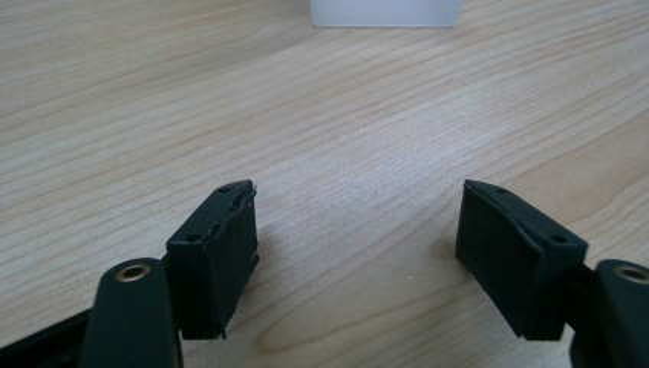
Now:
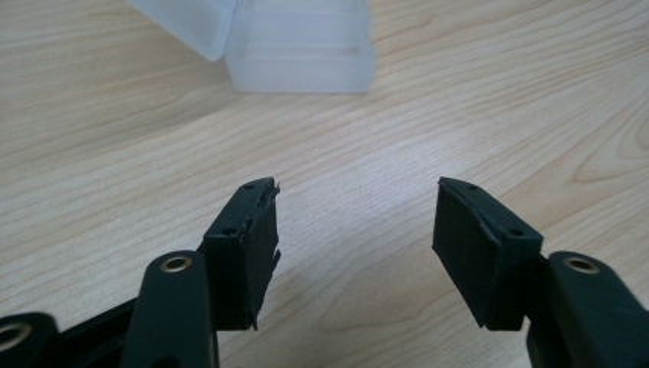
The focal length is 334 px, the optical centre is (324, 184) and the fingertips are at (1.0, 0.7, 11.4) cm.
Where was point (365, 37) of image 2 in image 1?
out of view
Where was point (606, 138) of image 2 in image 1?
out of view
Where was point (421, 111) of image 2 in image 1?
[514, 45]
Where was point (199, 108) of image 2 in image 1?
[277, 41]
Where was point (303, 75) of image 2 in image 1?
[387, 8]
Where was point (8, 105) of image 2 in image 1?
[86, 39]
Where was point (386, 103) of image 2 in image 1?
[474, 37]
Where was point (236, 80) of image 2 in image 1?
[315, 15]
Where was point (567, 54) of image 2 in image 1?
out of view
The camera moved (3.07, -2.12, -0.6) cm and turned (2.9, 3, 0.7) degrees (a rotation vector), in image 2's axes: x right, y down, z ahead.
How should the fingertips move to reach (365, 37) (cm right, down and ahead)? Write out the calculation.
Match in image 1: out of view, so can't triangulate
Depth by eye ≈ 19.8 cm
Right of the camera = (x − centre x) × depth ÷ focal length = (365 − 324) × 19.8 ÷ 334 = 2.4 cm
Down from the camera = (y − centre y) × depth ÷ focal length = (37 − 184) × 19.8 ÷ 334 = -8.7 cm
Offset = (right, down, depth) − fingertips = (2.4, -8.7, 19.8) − (1.0, 0.7, 11.4) = (1.4, -9.4, 8.4) cm
Would the fingertips close on that exact spot? no
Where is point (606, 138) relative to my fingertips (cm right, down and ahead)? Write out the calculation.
Match in image 1: out of view, so can't triangulate
Depth by eye ≈ 16.2 cm
Right of the camera ≈ 13.9 cm
Down from the camera ≈ -2.2 cm
Offset = (right, down, depth) − fingertips = (13.9, -2.2, 16.2) − (1.0, 0.7, 11.4) = (12.9, -2.9, 4.8) cm
Would the fingertips close on that exact spot? no
